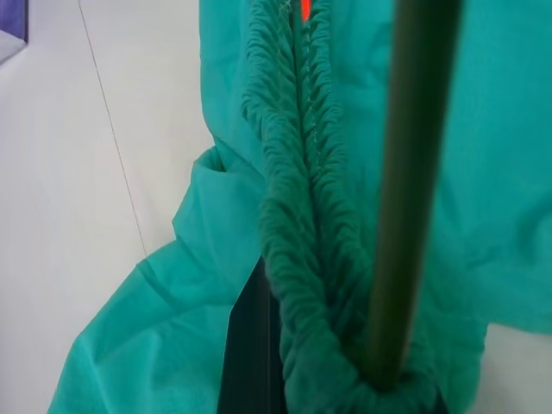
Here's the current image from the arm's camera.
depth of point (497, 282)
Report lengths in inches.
Close to 5.0 in.

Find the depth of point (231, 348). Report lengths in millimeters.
Looks like 60 mm.

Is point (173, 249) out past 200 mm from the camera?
no

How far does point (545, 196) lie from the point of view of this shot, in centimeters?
12.7 cm.

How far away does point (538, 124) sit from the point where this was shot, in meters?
It's roughly 0.132 m from the lens.

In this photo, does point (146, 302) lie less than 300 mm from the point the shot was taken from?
yes

